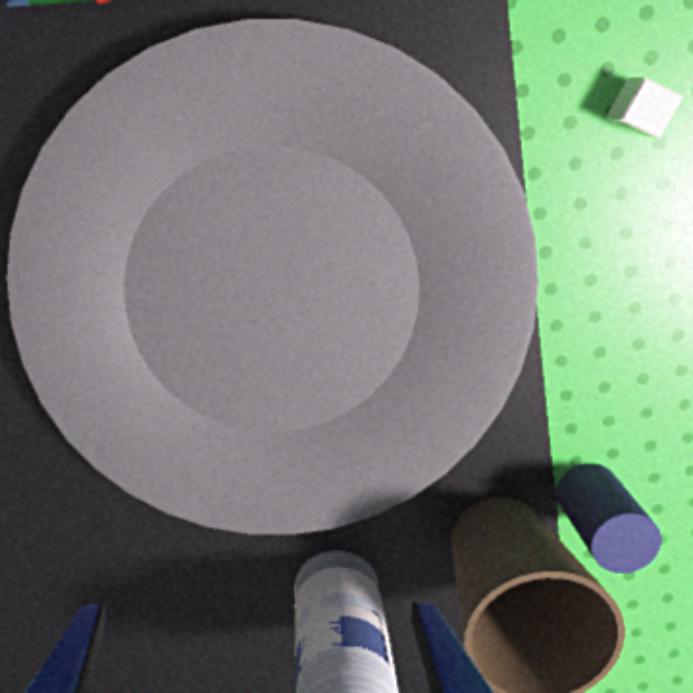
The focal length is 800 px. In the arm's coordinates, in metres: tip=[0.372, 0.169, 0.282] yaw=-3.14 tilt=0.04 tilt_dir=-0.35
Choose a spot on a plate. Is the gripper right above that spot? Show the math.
Plate: at (272, 276)
Where the gripper would land: (273, 306)
Gap right in the image: about -0.001 m
Gap up in the image: about 0.014 m
Image right, in the arm's axes = (cos(yaw), sin(yaw)) = (cos(-3.14), sin(-3.14)) = (-1.000, -0.002)
Image up, in the arm's axes = (-sin(yaw), cos(yaw)) = (0.002, -1.000)
Move = gap right * image right + gap up * image up = -0.001 * (-1.000, -0.002) + 0.014 * (0.002, -1.000) = (0.001, -0.014) m
New position = tip + move = (0.372, 0.169) + (0.001, -0.014) = (0.373, 0.155) m
Distance to move = sqrt(0.001^2 + (-0.014)^2) = 0.014 m
Lined up (within 0.02 m)? 0.014 < 0.02, so yes
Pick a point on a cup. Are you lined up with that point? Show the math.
Cup: at (532, 616)
Where the gripper would land: (273, 306)
Gap right in the image: about 0.126 m
Gap up in the image: about -0.145 m
Image right, in the arm's axes = (cos(yaw), sin(yaw)) = (cos(-3.14), sin(-3.14)) = (-1.000, -0.002)
Image up, in the arm's axes = (-sin(yaw), cos(yaw)) = (0.002, -1.000)
Move = gap right * image right + gap up * image up = 0.126 * (-1.000, -0.002) + (-0.145) * (0.002, -1.000) = (-0.126, 0.145) m
New position = tip + move = (0.372, 0.169) + (-0.126, 0.145) = (0.246, 0.314) m
Distance to move = sqrt((-0.126)^2 + 0.145^2) = 0.192 m
Lined up (within 0.02 m)? 0.192 >= 0.02, so no
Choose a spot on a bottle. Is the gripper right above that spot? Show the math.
Bottle: at (341, 628)
Where the gripper would land: (273, 306)
Gap right in the image: about 0.032 m
Gap up in the image: about -0.133 m
Image right, in the arm's axes = (cos(yaw), sin(yaw)) = (cos(-3.14), sin(-3.14)) = (-1.000, -0.002)
Image up, in the arm's axes = (-sin(yaw), cos(yaw)) = (0.002, -1.000)
Move = gap right * image right + gap up * image up = 0.032 * (-1.000, -0.002) + (-0.133) * (0.002, -1.000) = (-0.032, 0.133) m
New position = tip + move = (0.372, 0.169) + (-0.032, 0.133) = (0.340, 0.302) m
Distance to move = sqrt((-0.032)^2 + 0.133^2) = 0.137 m
Lined up (within 0.02 m)? 0.137 >= 0.02, so no
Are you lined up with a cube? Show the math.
Cube: at (643, 106)
Where the gripper would land: (273, 306)
Gap right in the image: about 0.151 m
Gap up in the image: about 0.090 m
Image right, in the arm's axes = (cos(yaw), sin(yaw)) = (cos(-3.14), sin(-3.14)) = (-1.000, -0.002)
Image up, in the arm's axes = (-sin(yaw), cos(yaw)) = (0.002, -1.000)
Move = gap right * image right + gap up * image up = 0.151 * (-1.000, -0.002) + 0.090 * (0.002, -1.000) = (-0.151, -0.090) m
New position = tip + move = (0.372, 0.169) + (-0.151, -0.090) = (0.221, 0.079) m
Distance to move = sqrt((-0.151)^2 + (-0.090)^2) = 0.176 m
Lined up (within 0.02 m)? 0.176 >= 0.02, so no
